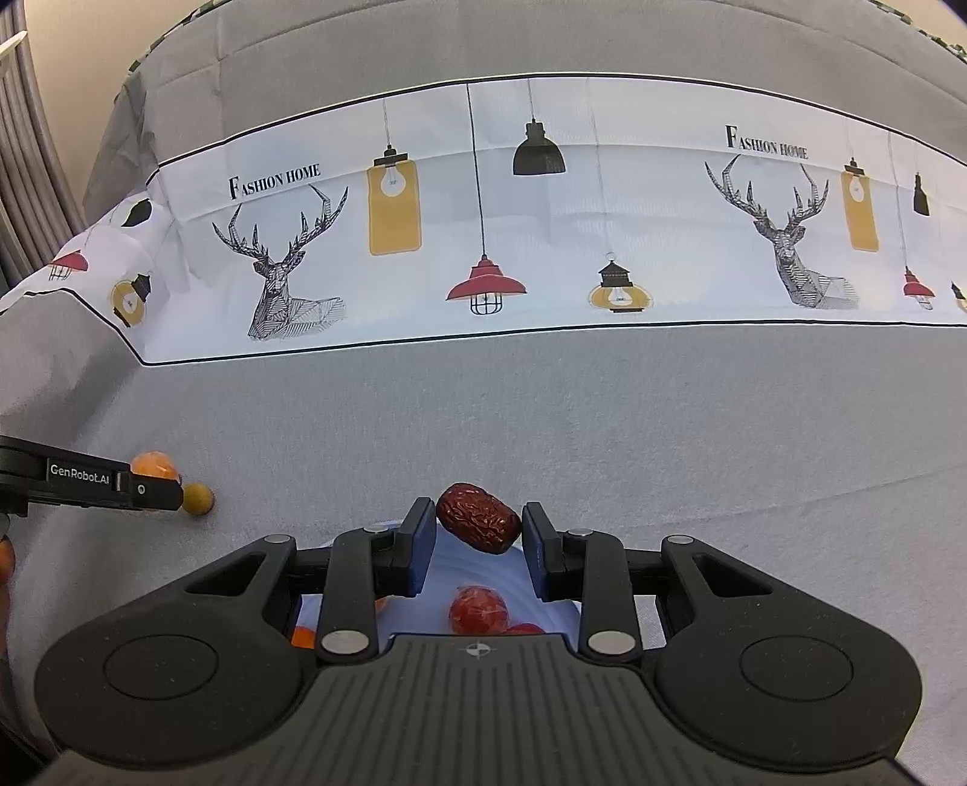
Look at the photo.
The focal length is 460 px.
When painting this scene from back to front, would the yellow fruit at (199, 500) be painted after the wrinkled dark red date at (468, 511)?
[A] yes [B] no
[B] no
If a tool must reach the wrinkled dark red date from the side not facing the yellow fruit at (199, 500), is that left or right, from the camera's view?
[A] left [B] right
[B] right
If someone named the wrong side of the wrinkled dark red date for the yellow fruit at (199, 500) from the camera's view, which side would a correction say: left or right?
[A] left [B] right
[A] left
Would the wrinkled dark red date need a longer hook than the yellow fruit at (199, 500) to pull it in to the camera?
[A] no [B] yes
[A] no
